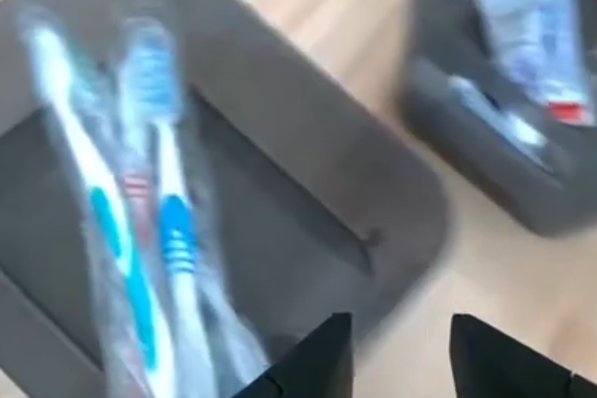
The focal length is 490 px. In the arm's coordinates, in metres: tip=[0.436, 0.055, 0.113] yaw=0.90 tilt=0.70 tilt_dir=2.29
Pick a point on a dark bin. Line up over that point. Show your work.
Dark bin: at (324, 159)
Going straight down, the gripper lands at: (345, 381)
Gap right in the picture ≈ -0.015 m
Gap up in the picture ≈ 0.089 m
Picture right, in the arm's axes = (cos(yaw), sin(yaw)) = (cos(0.90), sin(0.90)) = (0.622, 0.783)
Picture up, in the arm's axes = (-sin(yaw), cos(yaw)) = (-0.783, 0.622)
Move = gap right × picture right + gap up × picture up = -0.015 × (0.622, 0.783) + 0.089 × (-0.783, 0.622) = (-0.079, 0.044) m
Goal = tip + move = (0.436, 0.055) + (-0.079, 0.044) = (0.357, 0.099) m
Distance to move = √((-0.079)² + 0.044²) = 0.090 m
Already lined up (within 0.02 m)? 0.090 ≥ 0.02, so no
